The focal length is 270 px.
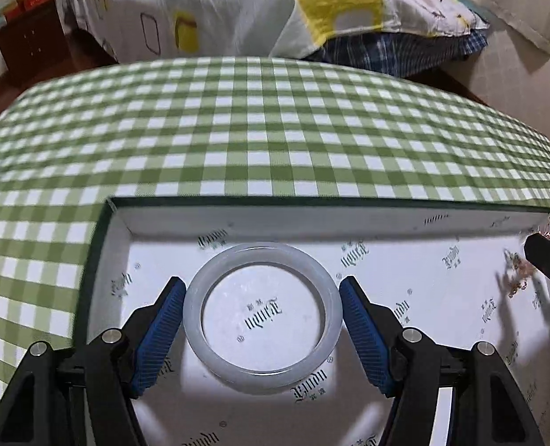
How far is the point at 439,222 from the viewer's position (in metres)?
0.140

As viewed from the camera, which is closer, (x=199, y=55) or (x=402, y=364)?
(x=402, y=364)

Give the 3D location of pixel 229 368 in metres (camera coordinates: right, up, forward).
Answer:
(-0.020, -0.064, 0.107)

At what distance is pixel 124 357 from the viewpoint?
6.3 cm

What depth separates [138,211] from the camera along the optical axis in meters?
0.118

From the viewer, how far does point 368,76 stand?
0.280m

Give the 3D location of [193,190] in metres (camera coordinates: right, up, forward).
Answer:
(-0.049, 0.019, 0.158)

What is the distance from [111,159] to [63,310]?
0.376ft

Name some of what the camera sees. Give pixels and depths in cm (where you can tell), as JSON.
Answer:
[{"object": "pale jade bangle", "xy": [262, 318]}, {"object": "shallow green-edged box", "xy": [352, 219], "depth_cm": 13.2}]

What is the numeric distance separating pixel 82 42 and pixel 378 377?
2226 millimetres

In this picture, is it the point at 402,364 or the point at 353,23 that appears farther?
the point at 353,23

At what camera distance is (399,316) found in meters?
0.130

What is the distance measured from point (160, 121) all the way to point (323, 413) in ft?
0.779

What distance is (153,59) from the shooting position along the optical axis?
0.534 metres

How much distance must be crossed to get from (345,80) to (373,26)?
20.5 cm

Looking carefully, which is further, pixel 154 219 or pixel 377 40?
pixel 377 40

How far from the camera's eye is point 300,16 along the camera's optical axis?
0.244 metres

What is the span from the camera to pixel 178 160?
175mm
